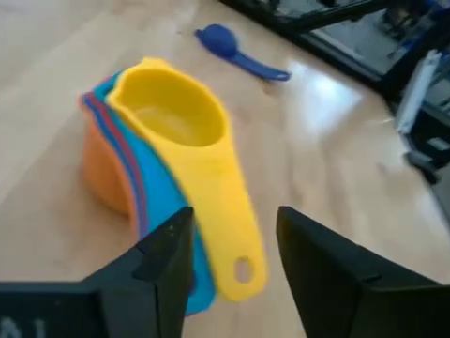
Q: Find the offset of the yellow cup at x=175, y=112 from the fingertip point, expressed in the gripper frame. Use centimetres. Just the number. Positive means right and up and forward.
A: (-3.0, 2.5, 9.8)
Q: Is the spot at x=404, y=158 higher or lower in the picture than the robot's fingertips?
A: higher
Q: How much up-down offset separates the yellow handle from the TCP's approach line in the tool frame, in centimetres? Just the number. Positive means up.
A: -1.6
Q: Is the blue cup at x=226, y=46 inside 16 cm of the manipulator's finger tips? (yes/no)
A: no
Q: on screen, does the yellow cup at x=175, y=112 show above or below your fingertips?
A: above
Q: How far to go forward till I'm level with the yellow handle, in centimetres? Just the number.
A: 2.0
